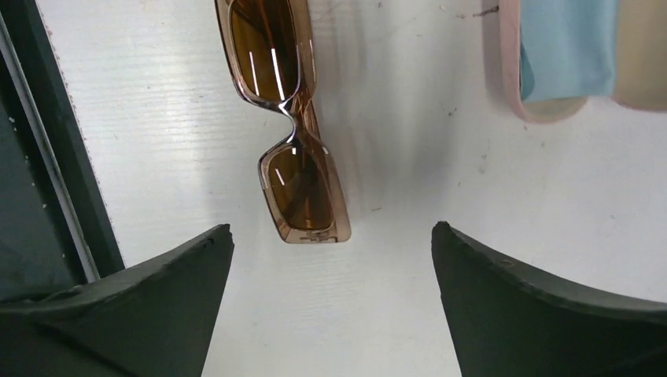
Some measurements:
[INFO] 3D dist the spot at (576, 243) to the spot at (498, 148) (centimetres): 9.8
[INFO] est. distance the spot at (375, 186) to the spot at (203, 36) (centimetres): 12.8
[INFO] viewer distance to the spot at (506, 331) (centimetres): 8.3
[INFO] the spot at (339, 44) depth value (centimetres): 18.4
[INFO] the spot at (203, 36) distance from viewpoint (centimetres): 18.0
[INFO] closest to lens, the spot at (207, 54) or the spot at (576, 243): spot at (207, 54)
